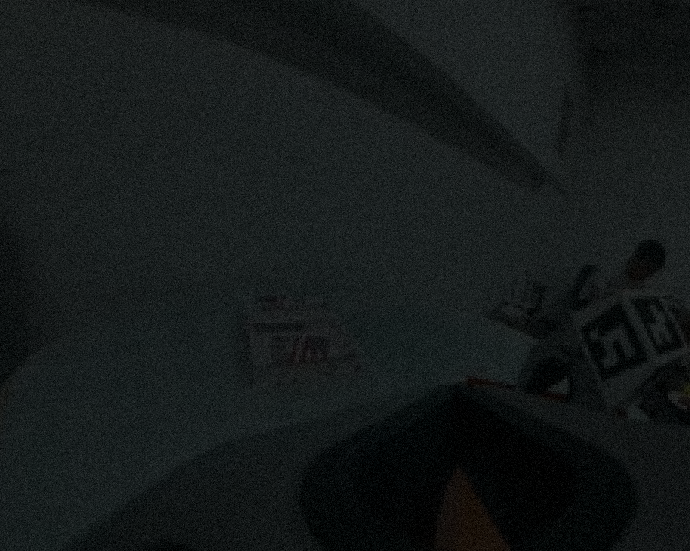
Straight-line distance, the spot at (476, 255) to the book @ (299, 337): 1.34 meters.
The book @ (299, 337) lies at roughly 0.47 meters from the camera.
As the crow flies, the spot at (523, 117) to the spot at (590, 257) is 1.83 meters.
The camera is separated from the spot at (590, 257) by 1.95 meters.
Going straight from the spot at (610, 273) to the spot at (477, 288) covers 1.12 meters.
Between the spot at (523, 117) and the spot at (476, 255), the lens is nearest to the spot at (523, 117).
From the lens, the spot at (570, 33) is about 1.17 meters away.
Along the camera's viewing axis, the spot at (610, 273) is 1.41 meters out.
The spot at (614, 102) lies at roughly 1.51 meters from the camera.
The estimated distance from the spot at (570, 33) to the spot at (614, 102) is 1.00 meters.
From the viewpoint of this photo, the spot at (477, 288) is 1.62 meters away.
